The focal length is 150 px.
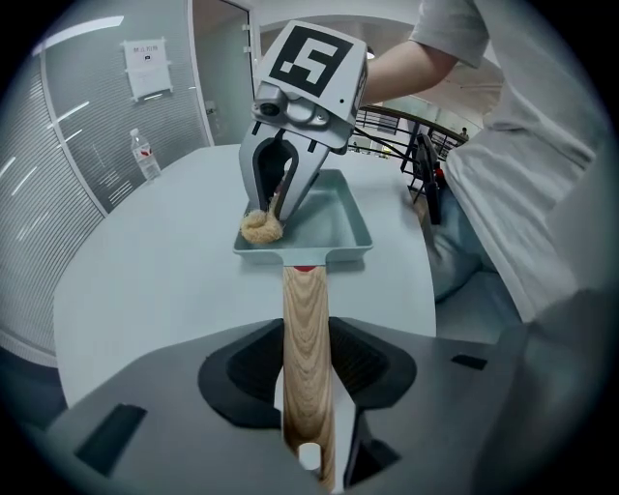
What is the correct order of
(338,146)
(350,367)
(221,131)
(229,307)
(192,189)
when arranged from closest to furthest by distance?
(350,367) → (338,146) → (229,307) → (192,189) → (221,131)

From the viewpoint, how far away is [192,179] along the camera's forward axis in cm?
34.2

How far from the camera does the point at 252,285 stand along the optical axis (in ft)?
0.542

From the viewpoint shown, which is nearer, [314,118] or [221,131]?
[314,118]

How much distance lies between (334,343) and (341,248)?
0.093m

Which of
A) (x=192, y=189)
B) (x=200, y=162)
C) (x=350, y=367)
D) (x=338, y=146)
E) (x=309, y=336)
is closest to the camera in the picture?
(x=350, y=367)

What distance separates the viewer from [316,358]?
0.270 feet

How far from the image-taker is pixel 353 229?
21.1 centimetres

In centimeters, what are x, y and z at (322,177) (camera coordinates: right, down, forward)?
(3.0, -13.5, 26.1)

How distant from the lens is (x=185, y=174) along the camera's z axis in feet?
1.224

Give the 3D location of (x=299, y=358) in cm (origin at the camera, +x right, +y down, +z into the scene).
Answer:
(-0.5, 7.4, 8.4)

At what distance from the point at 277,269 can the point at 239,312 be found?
0.068m

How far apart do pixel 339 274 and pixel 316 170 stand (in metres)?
0.125

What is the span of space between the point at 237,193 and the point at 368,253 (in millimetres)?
281

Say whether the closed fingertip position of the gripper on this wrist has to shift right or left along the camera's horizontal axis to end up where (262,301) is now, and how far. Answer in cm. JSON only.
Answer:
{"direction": "left", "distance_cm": 5.7}

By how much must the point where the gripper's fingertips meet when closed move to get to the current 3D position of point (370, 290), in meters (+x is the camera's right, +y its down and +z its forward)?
(0.071, -0.001, 0.056)

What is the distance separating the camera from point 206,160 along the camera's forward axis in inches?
17.24

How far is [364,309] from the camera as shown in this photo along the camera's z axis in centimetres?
15.1

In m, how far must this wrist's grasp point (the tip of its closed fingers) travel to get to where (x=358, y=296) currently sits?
0.074

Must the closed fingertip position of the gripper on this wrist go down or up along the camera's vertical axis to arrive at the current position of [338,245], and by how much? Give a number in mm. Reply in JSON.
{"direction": "up", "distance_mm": 57}

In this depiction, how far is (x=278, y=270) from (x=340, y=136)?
0.533ft

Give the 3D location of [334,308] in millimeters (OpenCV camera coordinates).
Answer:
(30, 68, 152)

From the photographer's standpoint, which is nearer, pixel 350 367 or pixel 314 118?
pixel 350 367

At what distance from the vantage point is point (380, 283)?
17.2cm

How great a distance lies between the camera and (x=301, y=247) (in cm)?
19.7

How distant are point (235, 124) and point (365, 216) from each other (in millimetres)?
2239

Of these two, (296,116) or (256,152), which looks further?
(256,152)
